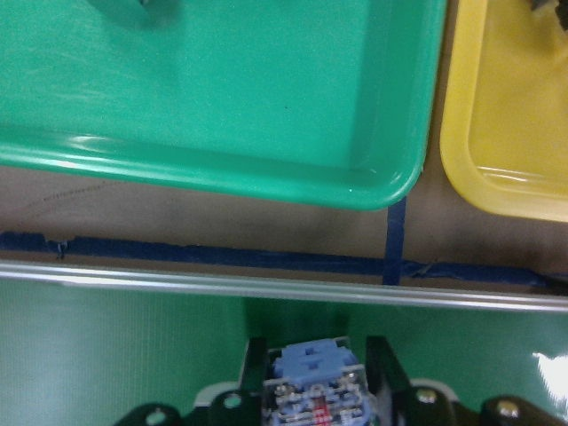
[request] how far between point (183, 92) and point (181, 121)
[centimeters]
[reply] 1.5 centimetres
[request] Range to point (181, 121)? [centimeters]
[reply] 21.7 centimetres
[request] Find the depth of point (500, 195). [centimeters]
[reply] 20.3 centimetres
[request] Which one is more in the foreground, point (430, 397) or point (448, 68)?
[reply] Point (430, 397)
